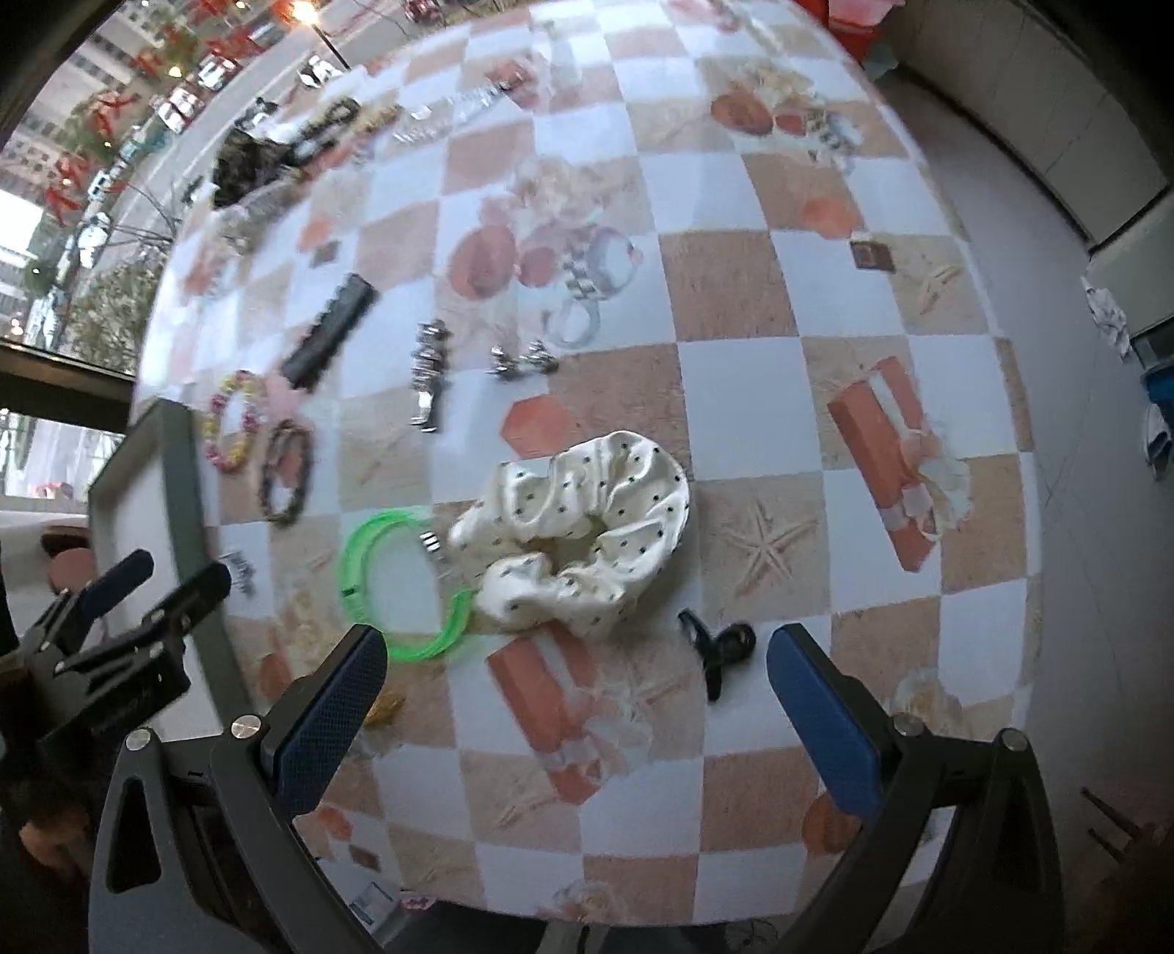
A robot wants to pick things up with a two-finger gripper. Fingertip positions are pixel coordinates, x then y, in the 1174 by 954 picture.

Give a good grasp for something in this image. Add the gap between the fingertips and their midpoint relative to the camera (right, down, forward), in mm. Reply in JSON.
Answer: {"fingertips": [[713, 714], [726, 598]], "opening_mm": 56, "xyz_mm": [65, 71, 187]}

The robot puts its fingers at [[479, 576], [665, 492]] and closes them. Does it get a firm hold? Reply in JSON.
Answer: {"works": false, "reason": "slips"}

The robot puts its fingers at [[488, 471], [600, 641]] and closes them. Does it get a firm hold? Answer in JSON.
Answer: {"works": true}

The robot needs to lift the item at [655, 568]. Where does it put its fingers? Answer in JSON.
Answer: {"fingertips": [[506, 457], [635, 619]]}

